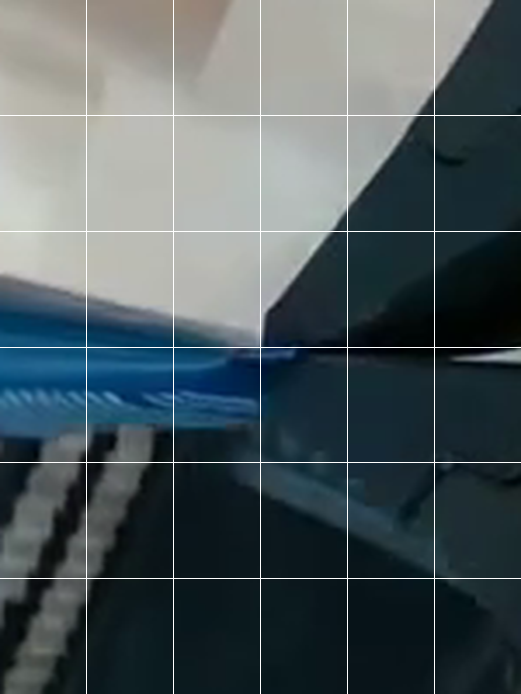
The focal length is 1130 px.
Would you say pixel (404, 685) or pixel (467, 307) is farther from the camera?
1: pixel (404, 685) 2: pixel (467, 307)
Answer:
1: pixel (404, 685)
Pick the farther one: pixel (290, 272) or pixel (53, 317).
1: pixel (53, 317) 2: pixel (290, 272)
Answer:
2: pixel (290, 272)
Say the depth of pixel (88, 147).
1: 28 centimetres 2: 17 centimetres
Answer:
1: 28 centimetres
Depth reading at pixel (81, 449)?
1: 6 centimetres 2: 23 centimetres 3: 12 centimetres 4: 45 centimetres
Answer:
2: 23 centimetres
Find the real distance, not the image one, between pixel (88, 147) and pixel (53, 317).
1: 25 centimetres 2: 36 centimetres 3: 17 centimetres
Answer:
3: 17 centimetres
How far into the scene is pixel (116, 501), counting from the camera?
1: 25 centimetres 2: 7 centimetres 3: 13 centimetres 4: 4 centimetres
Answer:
1: 25 centimetres
